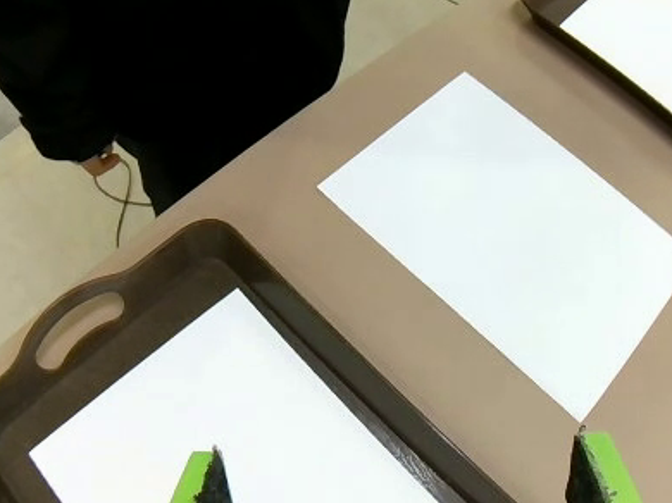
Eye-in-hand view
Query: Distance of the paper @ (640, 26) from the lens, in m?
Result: It's about 0.676 meters away.
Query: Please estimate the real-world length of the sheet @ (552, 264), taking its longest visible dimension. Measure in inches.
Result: About 11.7 inches, I think.
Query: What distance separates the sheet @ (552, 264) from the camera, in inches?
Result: 20.8 inches or so.
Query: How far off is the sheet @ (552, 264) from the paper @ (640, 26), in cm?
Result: Around 37.1 centimeters, point to point.
